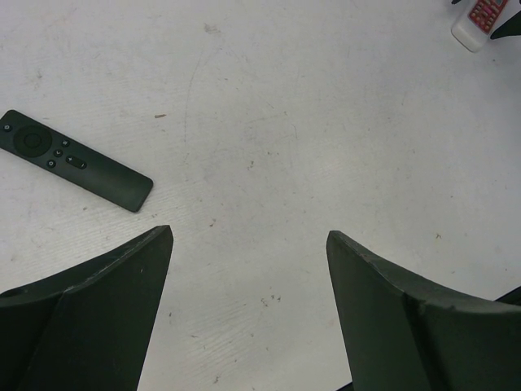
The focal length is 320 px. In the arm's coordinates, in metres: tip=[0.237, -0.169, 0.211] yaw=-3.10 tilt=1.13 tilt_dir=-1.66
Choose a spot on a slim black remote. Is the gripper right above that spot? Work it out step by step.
Slim black remote: pixel (28, 138)
Going straight down, the gripper lands at: (204, 256)
Error right in the image ≈ -0.173 m
Error up in the image ≈ 0.103 m
Image right, in the arm's axes = (cos(yaw), sin(yaw)) = (cos(-3.10), sin(-3.10)) = (-0.999, -0.042)
Image up, in the arm's axes = (-sin(yaw), cos(yaw)) = (0.042, -0.999)
Move = error right * image right + error up * image up = -0.173 * (-0.999, -0.042) + 0.103 * (0.042, -0.999) = (0.177, -0.096) m
New position = tip + move = (0.237, -0.169) + (0.177, -0.096) = (0.414, -0.265) m
Distance to move = sqrt(0.177^2 + (-0.096)^2) = 0.201 m
Lined up (within 0.02 m)? 0.201 >= 0.02, so no
